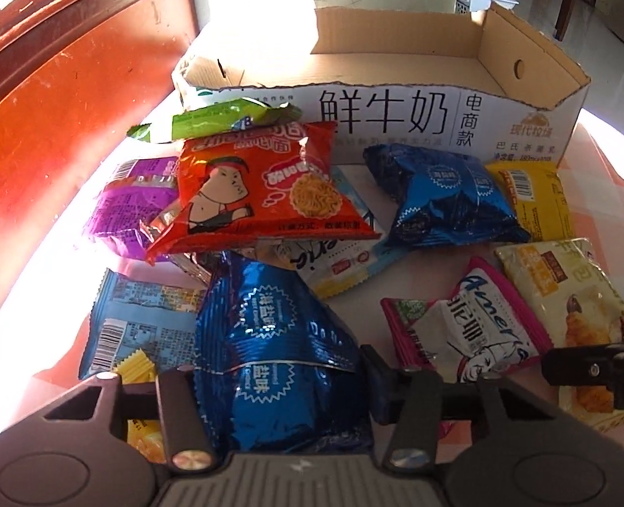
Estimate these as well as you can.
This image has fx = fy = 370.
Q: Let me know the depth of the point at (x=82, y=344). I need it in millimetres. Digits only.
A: 182
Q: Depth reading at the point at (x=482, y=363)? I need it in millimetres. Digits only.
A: 140
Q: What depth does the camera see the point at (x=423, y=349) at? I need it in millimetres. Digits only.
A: 145
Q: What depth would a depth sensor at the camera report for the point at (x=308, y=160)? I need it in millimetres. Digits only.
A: 164
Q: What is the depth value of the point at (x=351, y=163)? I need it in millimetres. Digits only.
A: 257
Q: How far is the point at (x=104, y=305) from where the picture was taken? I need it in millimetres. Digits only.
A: 181
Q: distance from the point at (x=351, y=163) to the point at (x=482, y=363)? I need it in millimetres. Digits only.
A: 167
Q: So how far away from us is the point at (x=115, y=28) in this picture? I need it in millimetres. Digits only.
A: 249
